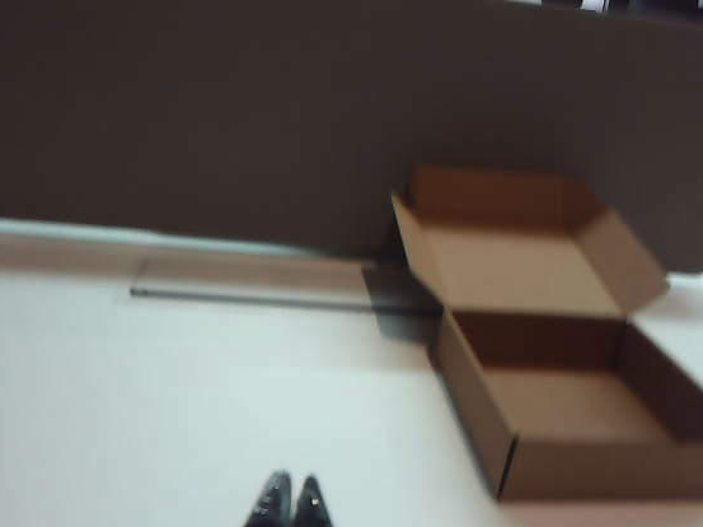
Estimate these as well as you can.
the depth at the spot at [634, 350]?
Options: 60 centimeters | 20 centimeters | 103 centimeters | 35 centimeters
60 centimeters
The spot at [439, 377] and the spot at [596, 173]: which is further from the camera?
Options: the spot at [596, 173] | the spot at [439, 377]
the spot at [596, 173]
Depth estimate for the spot at [190, 420], please.
Options: 23 centimeters | 48 centimeters
48 centimeters
distance camera the spot at [546, 99]
Options: 30 centimeters | 46 centimeters | 71 centimeters
71 centimeters
